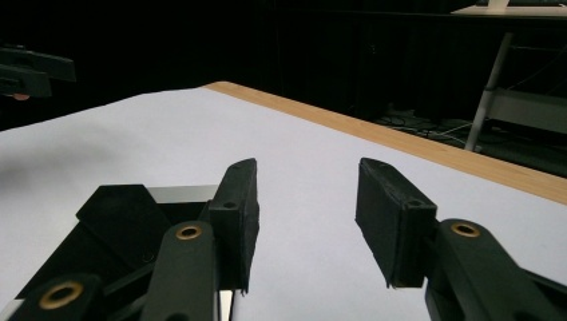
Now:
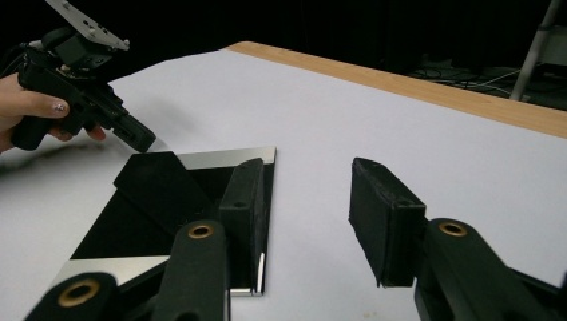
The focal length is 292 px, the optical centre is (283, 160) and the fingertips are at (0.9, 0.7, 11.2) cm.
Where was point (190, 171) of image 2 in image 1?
[160, 205]
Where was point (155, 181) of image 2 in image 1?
[122, 214]
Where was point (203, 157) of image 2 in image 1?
[175, 191]
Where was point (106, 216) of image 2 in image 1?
[64, 249]
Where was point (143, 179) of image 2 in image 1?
[109, 212]
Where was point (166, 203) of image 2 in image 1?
[132, 238]
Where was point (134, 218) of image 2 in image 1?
[95, 253]
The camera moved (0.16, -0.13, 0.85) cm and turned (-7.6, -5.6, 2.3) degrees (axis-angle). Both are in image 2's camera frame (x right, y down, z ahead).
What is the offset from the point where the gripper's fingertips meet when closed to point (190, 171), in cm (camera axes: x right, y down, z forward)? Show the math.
In image 1: (160, 205)
Lens distortion: small
Without the rotation = (160, 205) rotated by (7.6, 5.6, -2.3) degrees = (195, 169)
Parallax in x = 195 − 190 = 5 px, too small to triangulate
Depth ≈ 29.6 cm
Right of the camera = (x − centre x) × depth / focal length = (190 − 283) × 29.6 / 292 = -9.4 cm
Down from the camera = (y − centre y) × depth / focal length = (171 − 160) × 29.6 / 292 = 1.1 cm
Offset = (right, down, depth) − fingertips = (-9.4, 1.1, 29.6) − (0.9, 0.7, 11.2) = (-10.3, 0.4, 18.4) cm
Between the fingers? no
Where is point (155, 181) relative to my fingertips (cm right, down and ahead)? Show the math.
In image 1: (122, 214)
Lens distortion: small
Without the rotation = (122, 214) rotated by (7.6, 5.6, -2.3) degrees = (161, 179)
Parallax in x = 161 − 155 = 6 px, too small to triangulate
Depth ≈ 28.6 cm
Right of the camera = (x − centre x) × depth / focal length = (155 − 283) × 28.6 / 292 = -12.5 cm
Down from the camera = (y − centre y) × depth / focal length = (181 − 160) × 28.6 / 292 = 2.1 cm
Offset = (right, down, depth) − fingertips = (-12.5, 2.1, 28.6) − (0.9, 0.7, 11.2) = (-13.4, 1.4, 17.4) cm
Between the fingers? no
